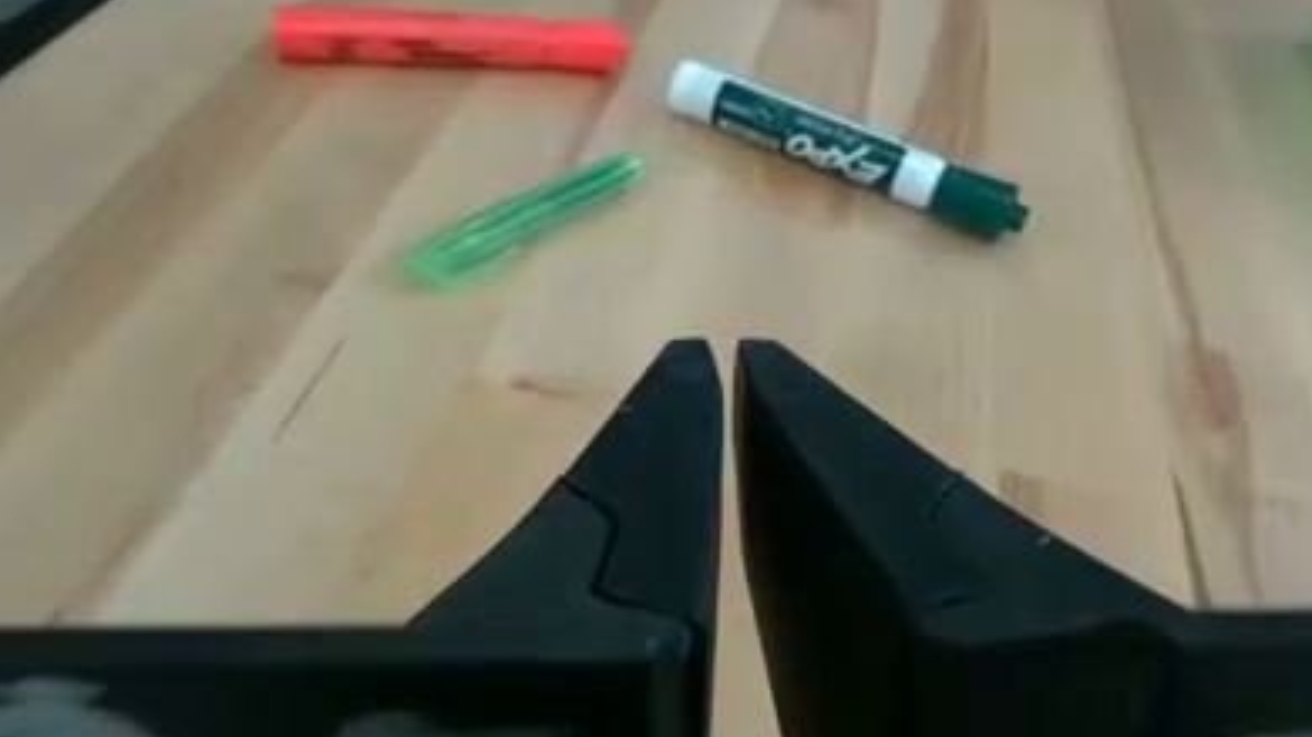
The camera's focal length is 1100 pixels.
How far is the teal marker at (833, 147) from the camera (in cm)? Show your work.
Real size ≈ 12.0 cm
Edges: (670, 83), (1024, 222)
Size in pixels = √((1024 − 670)² + (222 − 83)²) = 380 px
Depth = focal length × real size ÷ size in pixels = 1100 × 12.0 ÷ 380 = 34.7 cm
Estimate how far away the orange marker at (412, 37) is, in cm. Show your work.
Real size ≈ 11.8 cm
Edges: (273, 32), (626, 45)
Size in pixels = √((626 − 273)² + (45 − 32)²) = 353 px
Depth = focal length × real size ÷ size in pixels = 1100 × 11.8 ÷ 353 = 36.8 cm
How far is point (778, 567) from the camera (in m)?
0.087
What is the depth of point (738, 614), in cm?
22.5
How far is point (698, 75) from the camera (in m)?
0.363
